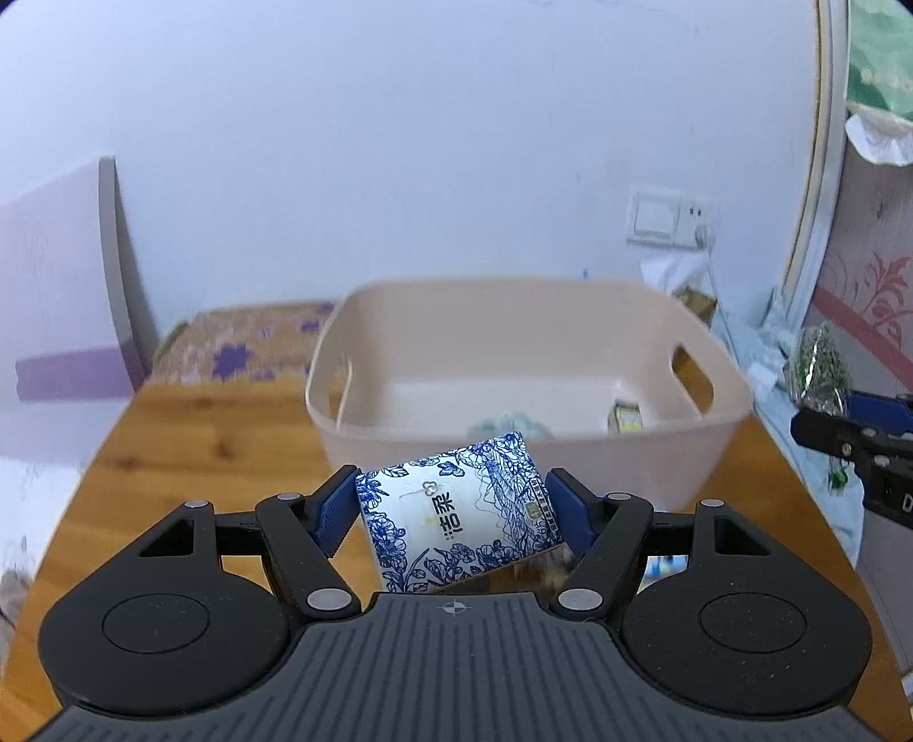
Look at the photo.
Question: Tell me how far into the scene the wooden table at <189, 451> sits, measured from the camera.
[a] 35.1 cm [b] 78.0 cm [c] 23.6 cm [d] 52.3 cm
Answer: [a]

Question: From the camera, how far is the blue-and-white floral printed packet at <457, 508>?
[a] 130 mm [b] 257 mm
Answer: [a]

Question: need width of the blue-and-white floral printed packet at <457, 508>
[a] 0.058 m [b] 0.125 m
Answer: [a]

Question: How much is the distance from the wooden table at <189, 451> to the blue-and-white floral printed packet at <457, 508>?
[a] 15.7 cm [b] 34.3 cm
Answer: [b]

